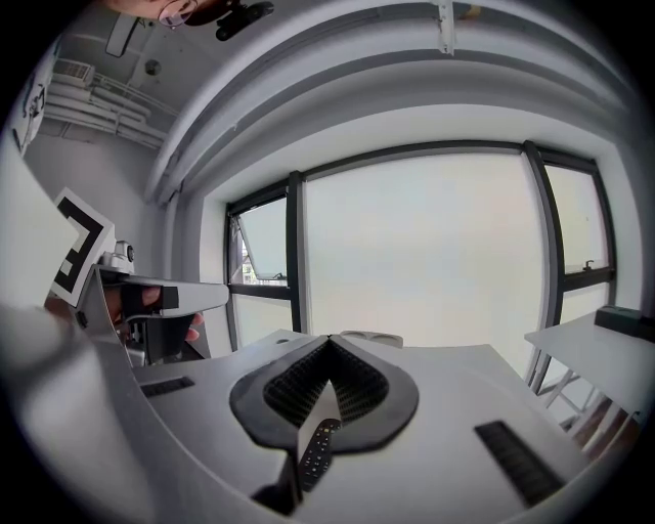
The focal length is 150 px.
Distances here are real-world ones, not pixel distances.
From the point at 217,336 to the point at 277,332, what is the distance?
1.08 m

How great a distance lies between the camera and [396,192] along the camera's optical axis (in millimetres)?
820

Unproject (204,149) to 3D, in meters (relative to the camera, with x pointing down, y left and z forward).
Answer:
(-0.805, 0.911, 0.783)

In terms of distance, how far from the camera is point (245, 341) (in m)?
1.35

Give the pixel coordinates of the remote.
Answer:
(315, 456)

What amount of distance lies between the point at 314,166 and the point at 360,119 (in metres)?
0.47

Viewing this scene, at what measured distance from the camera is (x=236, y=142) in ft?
2.88

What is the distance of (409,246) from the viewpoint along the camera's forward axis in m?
0.79

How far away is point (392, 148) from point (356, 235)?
1.907 ft

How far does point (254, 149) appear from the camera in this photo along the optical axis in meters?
0.87

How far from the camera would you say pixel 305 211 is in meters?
1.06

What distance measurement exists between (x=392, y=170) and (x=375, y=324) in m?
0.94

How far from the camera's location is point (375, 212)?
873 millimetres

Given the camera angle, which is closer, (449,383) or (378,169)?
(449,383)

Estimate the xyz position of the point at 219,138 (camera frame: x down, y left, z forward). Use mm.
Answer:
(-844, 762, 758)

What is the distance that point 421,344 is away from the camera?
0.75 m

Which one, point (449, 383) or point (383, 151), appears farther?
point (383, 151)

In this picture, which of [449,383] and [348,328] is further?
[348,328]
